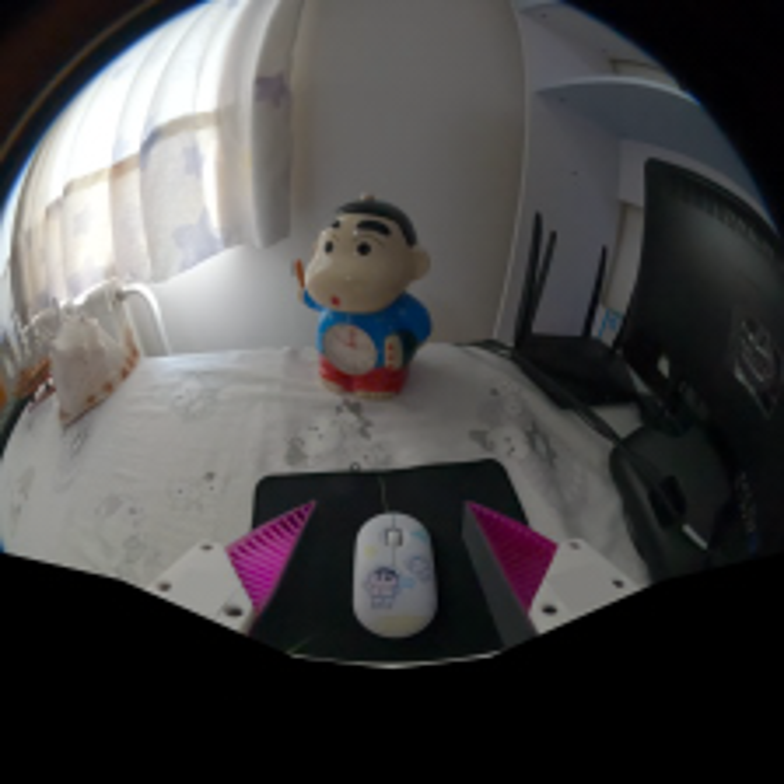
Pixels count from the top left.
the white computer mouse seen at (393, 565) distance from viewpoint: 198 mm
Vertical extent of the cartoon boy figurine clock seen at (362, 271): 213 mm
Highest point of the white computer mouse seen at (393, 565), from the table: 26 mm
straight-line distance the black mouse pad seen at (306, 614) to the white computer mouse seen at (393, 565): 80 mm
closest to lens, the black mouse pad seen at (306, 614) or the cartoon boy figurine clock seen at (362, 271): the black mouse pad
